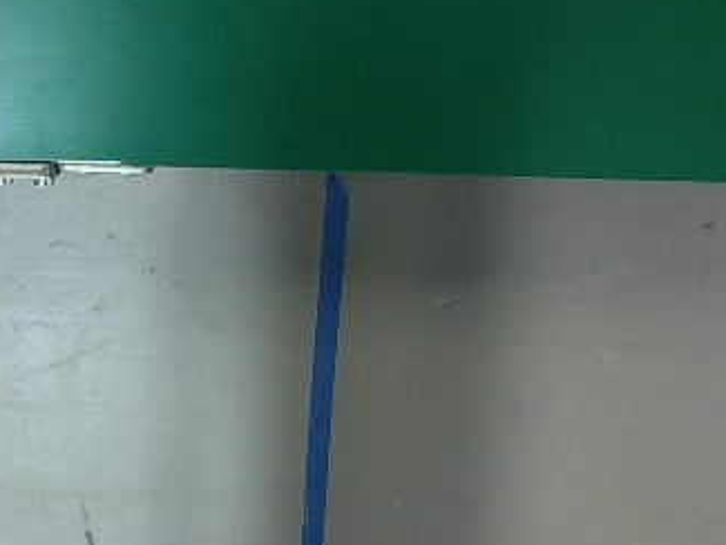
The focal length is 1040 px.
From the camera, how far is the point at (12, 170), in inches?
Roughly 14 inches from the viewpoint.
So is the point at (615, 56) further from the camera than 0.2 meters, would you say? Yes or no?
Yes.
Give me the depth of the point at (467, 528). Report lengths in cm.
49 centimeters or so.
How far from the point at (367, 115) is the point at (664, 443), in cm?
Around 23 centimeters, point to point.
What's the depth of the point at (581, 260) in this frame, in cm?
It's about 46 centimeters away.
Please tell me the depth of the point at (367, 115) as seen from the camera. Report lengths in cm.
I'd estimate 37 centimeters.
